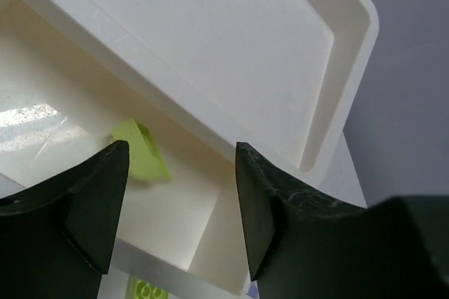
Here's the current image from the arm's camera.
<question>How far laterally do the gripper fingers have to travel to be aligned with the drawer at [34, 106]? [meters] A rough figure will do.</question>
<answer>Measured sideways from the fingers, the position of the drawer at [34, 106] is 0.11 meters to the left.</answer>
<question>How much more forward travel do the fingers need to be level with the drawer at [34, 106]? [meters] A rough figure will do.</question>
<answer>For the fingertips to be even with the drawer at [34, 106], the arm must advance 0.06 meters.</answer>
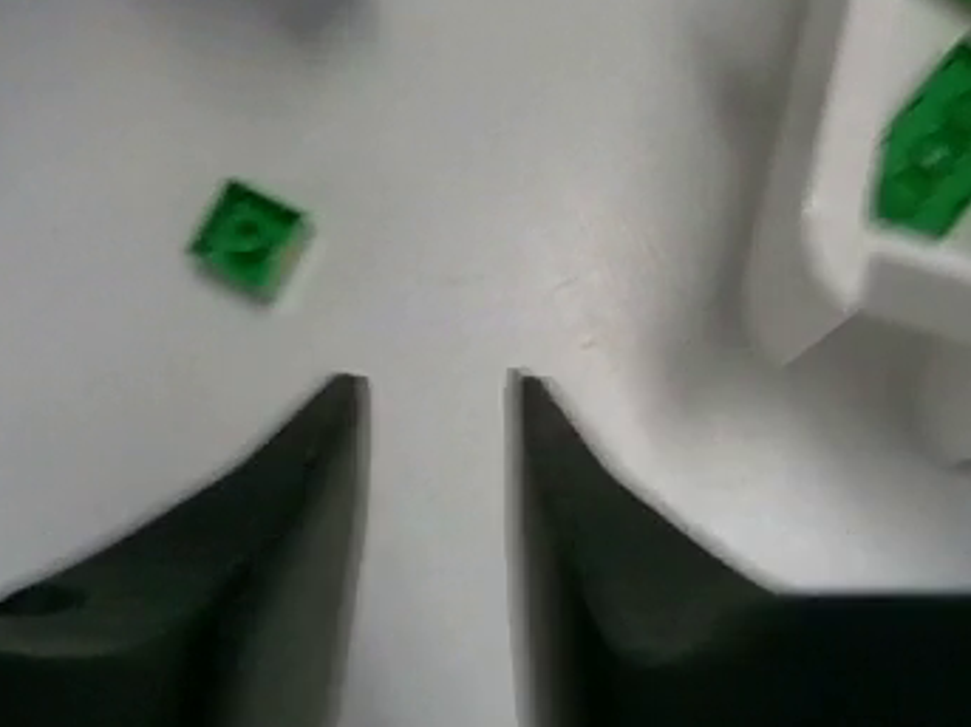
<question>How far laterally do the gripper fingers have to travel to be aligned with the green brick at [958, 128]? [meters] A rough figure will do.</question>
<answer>Measured sideways from the fingers, the position of the green brick at [958, 128] is 0.14 meters to the right.</answer>
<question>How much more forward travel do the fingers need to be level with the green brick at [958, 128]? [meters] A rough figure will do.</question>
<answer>For the fingertips to be even with the green brick at [958, 128], the arm must advance 0.15 meters.</answer>
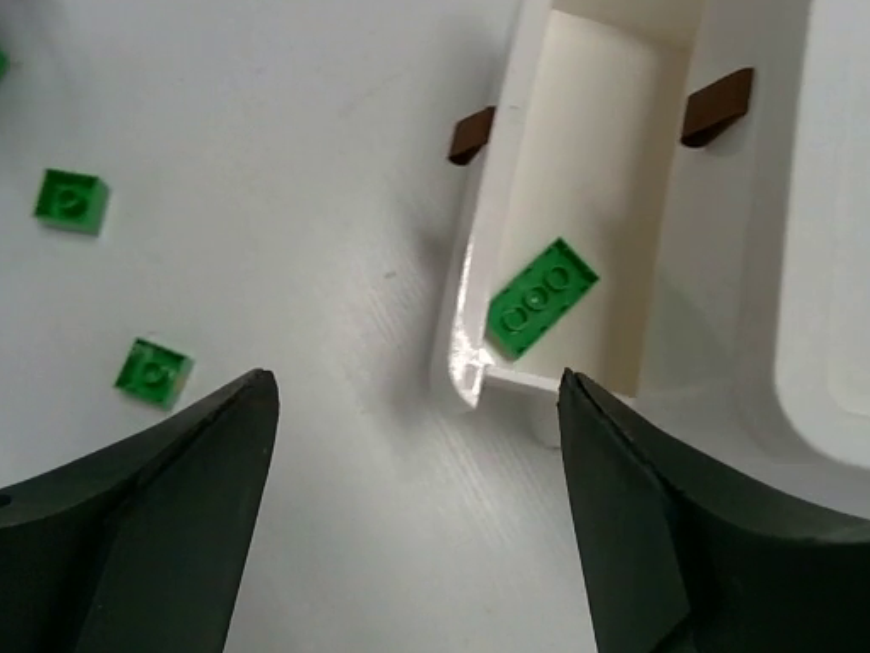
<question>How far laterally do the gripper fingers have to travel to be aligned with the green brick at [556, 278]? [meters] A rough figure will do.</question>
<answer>Measured sideways from the fingers, the position of the green brick at [556, 278] is 0.06 meters to the right.</answer>
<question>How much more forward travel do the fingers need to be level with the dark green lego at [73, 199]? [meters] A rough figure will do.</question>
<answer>For the fingertips to be even with the dark green lego at [73, 199], the arm must advance 0.22 meters.</answer>
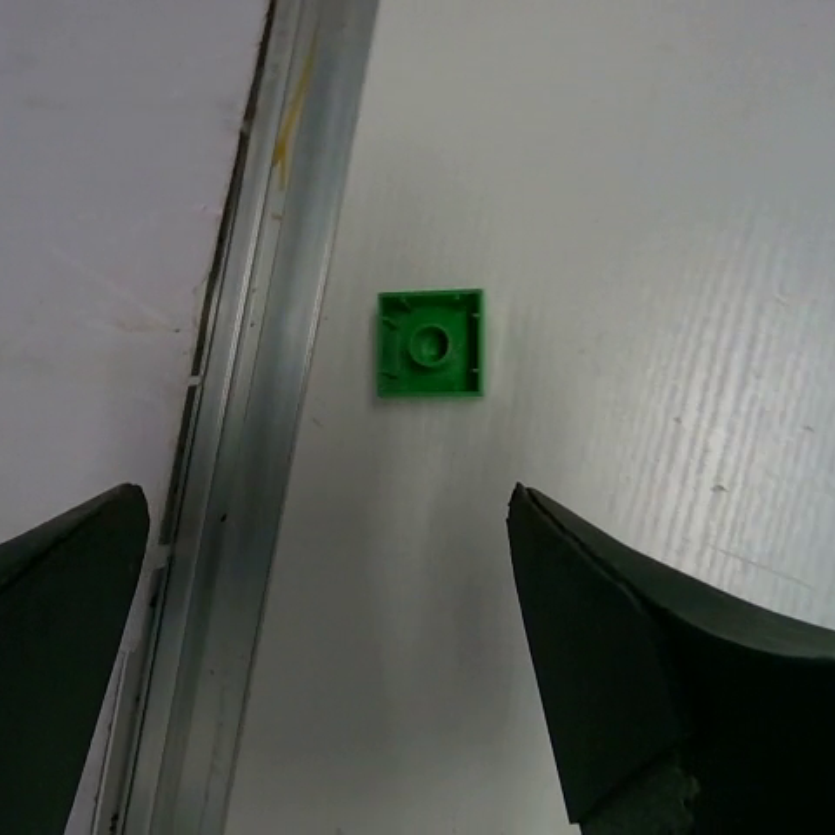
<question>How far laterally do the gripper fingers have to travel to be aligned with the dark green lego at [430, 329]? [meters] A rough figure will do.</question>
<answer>Measured sideways from the fingers, the position of the dark green lego at [430, 329] is 0.03 meters to the right.</answer>
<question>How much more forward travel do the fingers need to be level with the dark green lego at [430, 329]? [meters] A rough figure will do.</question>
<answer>For the fingertips to be even with the dark green lego at [430, 329], the arm must advance 0.07 meters.</answer>
